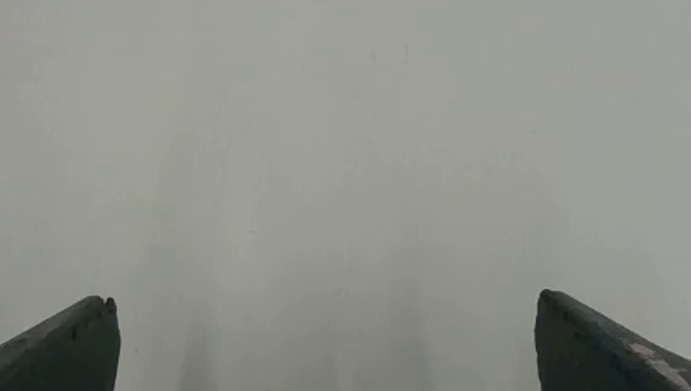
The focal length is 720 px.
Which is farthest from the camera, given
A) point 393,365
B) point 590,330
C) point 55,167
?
point 55,167

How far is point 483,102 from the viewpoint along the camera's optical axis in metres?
0.250

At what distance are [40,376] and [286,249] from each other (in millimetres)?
120

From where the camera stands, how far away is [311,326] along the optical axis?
0.209 meters

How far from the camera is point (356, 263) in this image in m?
0.220

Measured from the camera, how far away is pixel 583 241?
0.224 metres

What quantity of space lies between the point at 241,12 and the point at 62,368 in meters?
0.183

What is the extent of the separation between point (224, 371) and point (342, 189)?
69mm

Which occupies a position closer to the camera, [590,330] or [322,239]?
[590,330]

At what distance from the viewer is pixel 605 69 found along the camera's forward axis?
0.258 m

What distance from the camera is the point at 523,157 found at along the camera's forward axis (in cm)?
23.9

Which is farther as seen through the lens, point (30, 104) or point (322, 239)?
point (30, 104)

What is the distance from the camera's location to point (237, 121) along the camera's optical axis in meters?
0.245

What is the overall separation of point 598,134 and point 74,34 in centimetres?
18.9

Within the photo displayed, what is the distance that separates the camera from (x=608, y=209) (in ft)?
0.753

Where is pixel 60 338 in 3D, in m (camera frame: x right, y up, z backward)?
(-0.046, -0.023, -0.114)

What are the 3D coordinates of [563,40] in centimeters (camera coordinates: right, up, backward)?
(7.9, 5.6, -26.4)

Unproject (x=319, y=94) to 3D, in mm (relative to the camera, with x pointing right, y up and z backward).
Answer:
(-9, 35, -251)

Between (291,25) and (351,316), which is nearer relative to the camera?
(351,316)

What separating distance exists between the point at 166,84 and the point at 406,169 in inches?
3.52

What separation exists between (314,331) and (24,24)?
160mm

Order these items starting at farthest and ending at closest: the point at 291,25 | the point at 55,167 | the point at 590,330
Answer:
the point at 291,25, the point at 55,167, the point at 590,330

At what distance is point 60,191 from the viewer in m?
0.230
